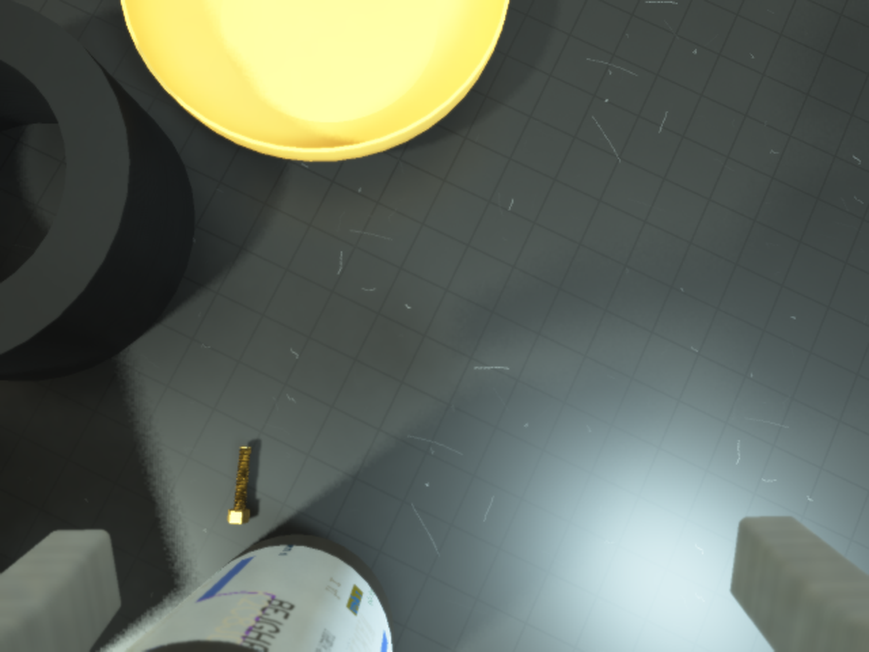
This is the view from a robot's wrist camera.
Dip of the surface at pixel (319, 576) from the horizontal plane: 90°
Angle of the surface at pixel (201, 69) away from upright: 57°
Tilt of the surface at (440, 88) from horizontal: 34°
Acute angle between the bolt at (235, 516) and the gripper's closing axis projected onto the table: 86°
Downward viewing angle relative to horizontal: 83°
